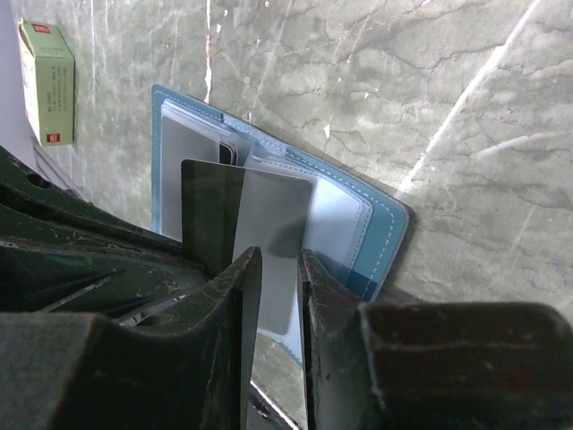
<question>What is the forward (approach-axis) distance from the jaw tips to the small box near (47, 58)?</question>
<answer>~229 millimeters</answer>
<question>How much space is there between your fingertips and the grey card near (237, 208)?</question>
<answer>~31 millimeters</answer>
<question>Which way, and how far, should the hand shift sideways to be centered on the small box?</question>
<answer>left 223 millimeters</answer>
